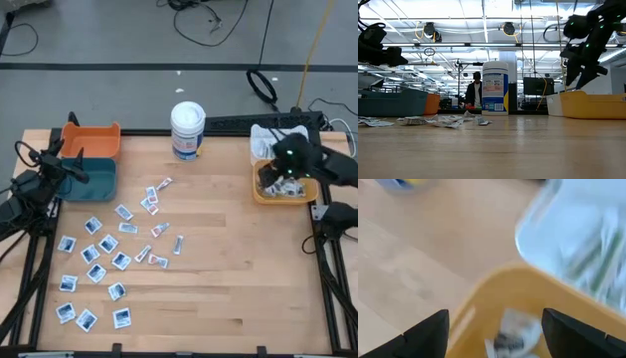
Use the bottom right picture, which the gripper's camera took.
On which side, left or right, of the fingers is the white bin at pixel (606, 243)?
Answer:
It's right for the white bin at pixel (606, 243).
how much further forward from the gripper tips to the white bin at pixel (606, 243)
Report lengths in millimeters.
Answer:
124 millimeters ahead.
